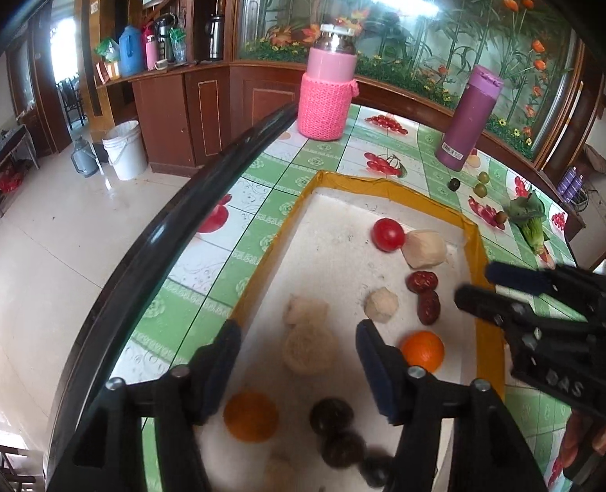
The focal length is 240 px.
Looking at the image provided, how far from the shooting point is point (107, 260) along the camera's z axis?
3.190ft

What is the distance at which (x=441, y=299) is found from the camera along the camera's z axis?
0.643 feet

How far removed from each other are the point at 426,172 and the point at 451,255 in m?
0.179

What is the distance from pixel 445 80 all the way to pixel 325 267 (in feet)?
4.100

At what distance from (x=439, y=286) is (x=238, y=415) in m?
0.204

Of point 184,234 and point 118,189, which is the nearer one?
point 184,234

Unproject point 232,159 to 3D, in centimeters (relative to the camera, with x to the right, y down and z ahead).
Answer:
(-8.7, -10.9, 27.5)

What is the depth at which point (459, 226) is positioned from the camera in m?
0.218

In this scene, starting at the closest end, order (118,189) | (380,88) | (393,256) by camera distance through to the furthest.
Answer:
(393,256) < (380,88) < (118,189)

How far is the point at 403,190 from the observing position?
0.220 m

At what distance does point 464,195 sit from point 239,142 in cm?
36.5

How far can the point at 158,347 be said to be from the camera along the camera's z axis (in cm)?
13.9

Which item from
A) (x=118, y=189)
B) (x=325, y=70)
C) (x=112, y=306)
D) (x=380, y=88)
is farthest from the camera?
(x=118, y=189)

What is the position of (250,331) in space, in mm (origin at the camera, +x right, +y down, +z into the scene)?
(-37, 59, 157)

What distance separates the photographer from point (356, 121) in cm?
43.1

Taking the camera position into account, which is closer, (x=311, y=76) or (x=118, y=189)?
(x=311, y=76)

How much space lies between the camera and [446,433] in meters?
0.116

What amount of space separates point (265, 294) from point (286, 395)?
0.251 feet

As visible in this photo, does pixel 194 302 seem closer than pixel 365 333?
No

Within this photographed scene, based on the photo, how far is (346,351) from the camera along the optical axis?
0.521 feet

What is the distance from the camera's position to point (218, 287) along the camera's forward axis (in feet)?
0.588

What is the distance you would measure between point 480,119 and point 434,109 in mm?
788

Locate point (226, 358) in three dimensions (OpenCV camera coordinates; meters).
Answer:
(-0.031, 0.045, 0.086)
